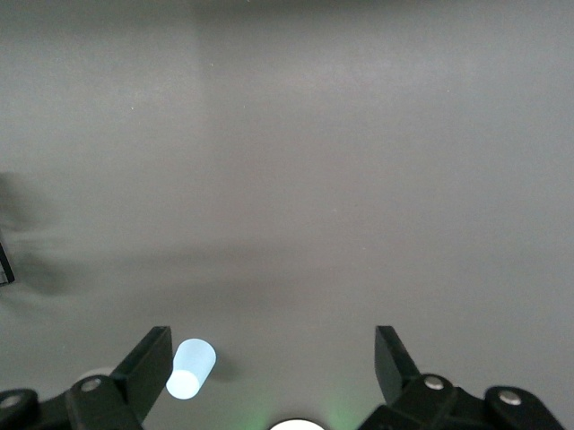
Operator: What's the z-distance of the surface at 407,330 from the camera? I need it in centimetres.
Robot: 63.5 cm
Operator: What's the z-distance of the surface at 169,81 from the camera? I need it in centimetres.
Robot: 54.4 cm
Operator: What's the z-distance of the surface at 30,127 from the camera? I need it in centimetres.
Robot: 56.5 cm
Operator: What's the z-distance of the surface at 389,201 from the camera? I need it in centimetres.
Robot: 58.1 cm
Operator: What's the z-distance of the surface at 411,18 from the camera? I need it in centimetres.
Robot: 51.7 cm
